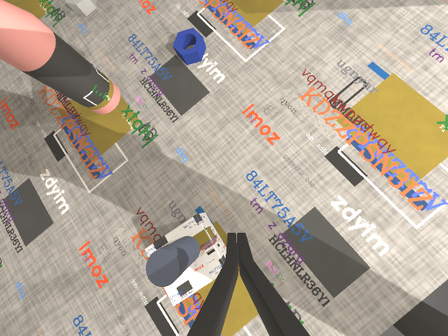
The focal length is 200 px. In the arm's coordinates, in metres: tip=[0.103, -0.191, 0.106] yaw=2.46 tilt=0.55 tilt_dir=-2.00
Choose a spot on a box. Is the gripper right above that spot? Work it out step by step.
Box: at (204, 261)
Where the gripper would land: (243, 223)
Gap right in the image ≈ -0.038 m
Gap up in the image ≈ -0.034 m
Image right, in the arm's axes = (cos(yaw), sin(yaw)) = (cos(2.46), sin(2.46)) = (-0.777, 0.630)
Image up, in the arm's axes = (-sin(yaw), cos(yaw)) = (-0.630, -0.777)
Move = gap right · image right + gap up · image up = -0.038 · (-0.777, 0.630) + (-0.034) · (-0.630, -0.777) = (0.051, 0.002) m
Goal = tip + move = (0.103, -0.191) + (0.051, 0.002) = (0.154, -0.189) m
Distance to move = √(0.051² + 0.002²) = 0.051 m
Lined up (within 0.02 m)? 0.051 ≥ 0.02, so no
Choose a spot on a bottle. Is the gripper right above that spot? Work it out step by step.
Bottle: at (52, 60)
Where the gripper would land: (243, 223)
Gap right in the image ≈ -0.186 m
Gap up in the image ≈ 0.169 m
Image right, in the arm's axes = (cos(yaw), sin(yaw)) = (cos(2.46), sin(2.46)) = (-0.777, 0.630)
Image up, in the arm's axes = (-sin(yaw), cos(yaw)) = (-0.630, -0.777)
Move = gap right · image right + gap up · image up = -0.186 · (-0.777, 0.630) + 0.169 · (-0.630, -0.777) = (0.038, -0.248) m
Goal = tip + move = (0.103, -0.191) + (0.038, -0.248) = (0.141, -0.439) m
Distance to move = √(0.038² + (-0.248)²) = 0.251 m
Lined up (within 0.02 m)? 0.251 ≥ 0.02, so no
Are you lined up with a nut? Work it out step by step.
Nut: at (187, 41)
Where the gripper would land: (243, 223)
Gap right in the image ≈ -0.075 m
Gap up in the image ≈ 0.257 m
Image right, in the arm's axes = (cos(yaw), sin(yaw)) = (cos(2.46), sin(2.46)) = (-0.777, 0.630)
Image up, in the arm's axes = (-sin(yaw), cos(yaw)) = (-0.630, -0.777)
Move = gap right · image right + gap up · image up = -0.075 · (-0.777, 0.630) + 0.257 · (-0.630, -0.777) = (-0.104, -0.247) m
Goal = tip + move = (0.103, -0.191) + (-0.104, -0.247) = (-0.001, -0.438) m
Distance to move = √((-0.104)² + (-0.247)²) = 0.268 m
Lined up (within 0.02 m)? 0.268 ≥ 0.02, so no
